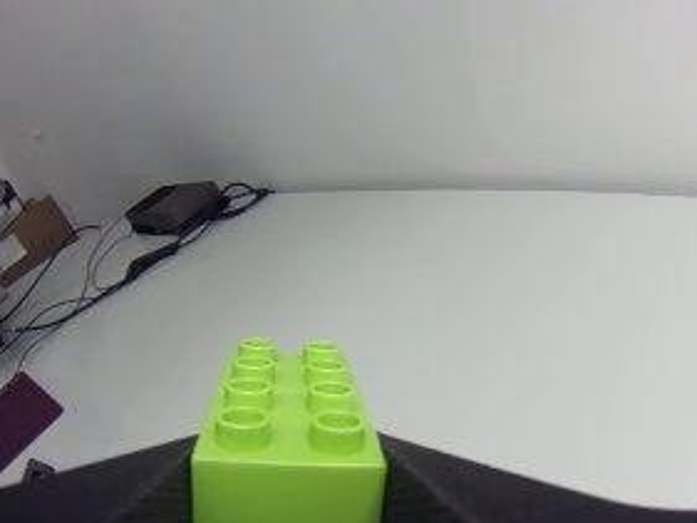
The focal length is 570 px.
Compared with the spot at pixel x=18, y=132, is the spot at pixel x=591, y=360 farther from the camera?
No
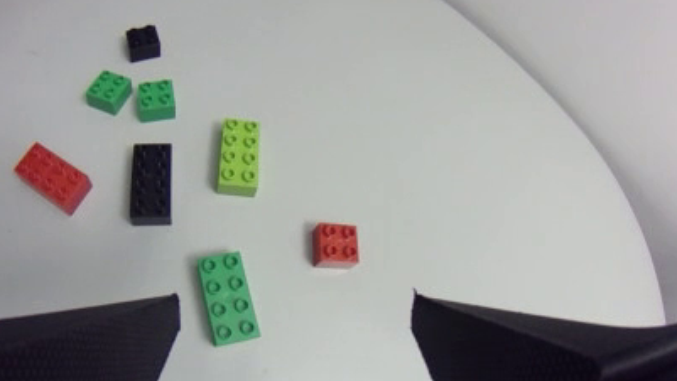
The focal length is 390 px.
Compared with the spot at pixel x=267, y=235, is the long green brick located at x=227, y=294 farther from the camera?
No
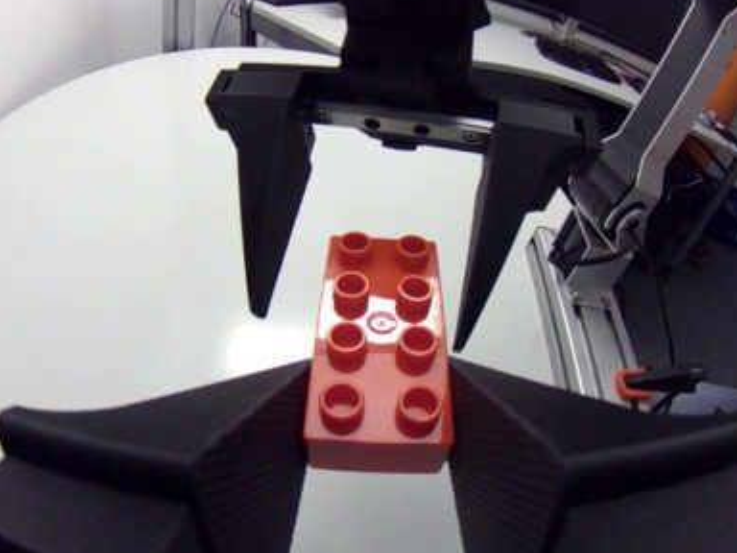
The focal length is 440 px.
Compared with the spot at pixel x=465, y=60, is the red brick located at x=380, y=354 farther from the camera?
No
